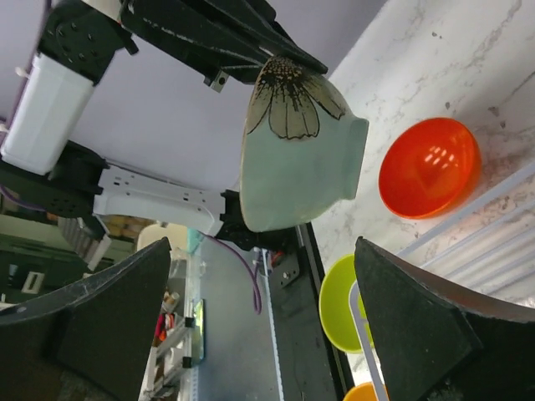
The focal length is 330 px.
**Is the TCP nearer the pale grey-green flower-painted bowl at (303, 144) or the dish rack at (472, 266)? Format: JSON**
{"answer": "pale grey-green flower-painted bowl"}

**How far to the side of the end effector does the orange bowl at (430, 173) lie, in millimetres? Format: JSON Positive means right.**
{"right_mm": 188}

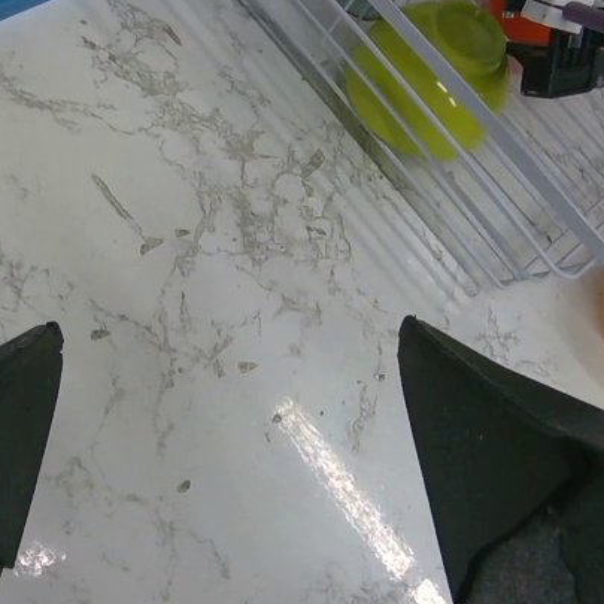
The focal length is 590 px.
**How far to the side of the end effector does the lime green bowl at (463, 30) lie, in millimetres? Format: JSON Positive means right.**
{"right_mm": 143}

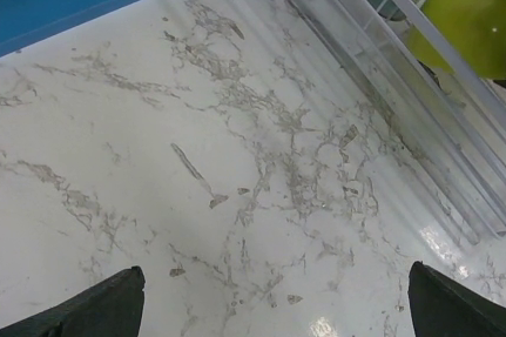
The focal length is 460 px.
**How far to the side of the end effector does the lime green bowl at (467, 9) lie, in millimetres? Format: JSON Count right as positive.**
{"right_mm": 133}

